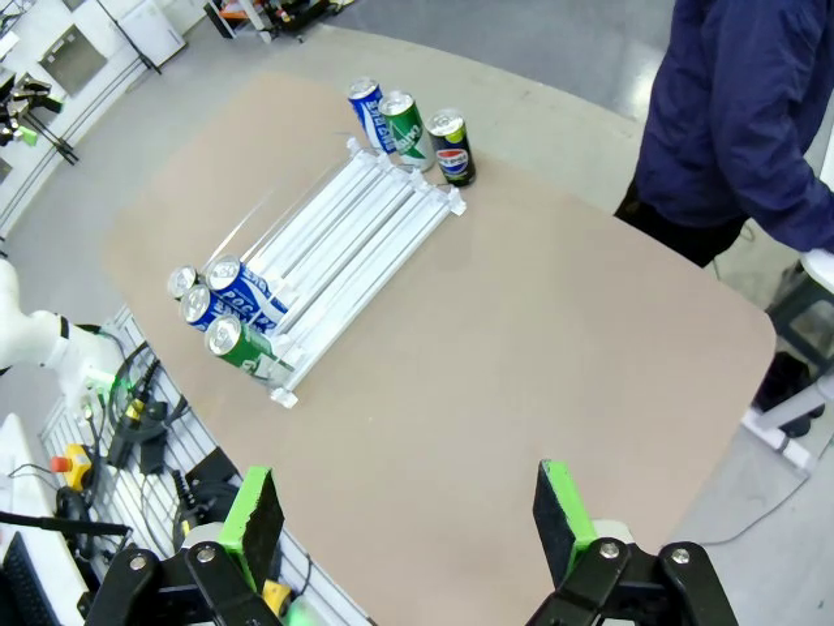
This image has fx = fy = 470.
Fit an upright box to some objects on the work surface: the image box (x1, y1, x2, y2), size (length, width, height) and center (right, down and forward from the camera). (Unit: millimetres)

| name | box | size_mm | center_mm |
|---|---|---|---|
| black pepsi can | [426, 108, 476, 186] | [55, 48, 117] | [53, -229, 649] |

